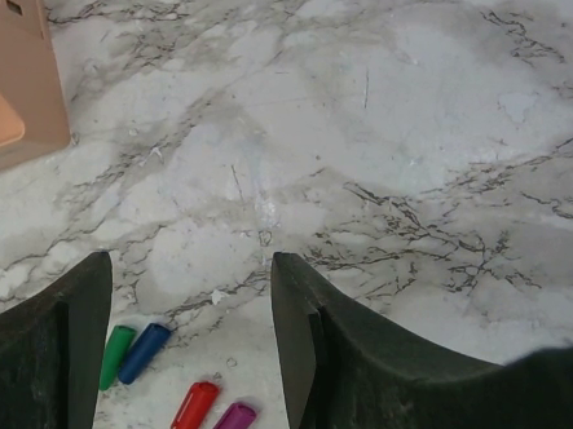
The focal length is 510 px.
Which half of a non-mirrored copy of this photo contains the green cap @ (x=122, y=337), left or right?
left

With the photo rotated by one half turn, is the green cap @ (x=122, y=337) to the left or right of the magenta cap @ (x=239, y=416)?
right

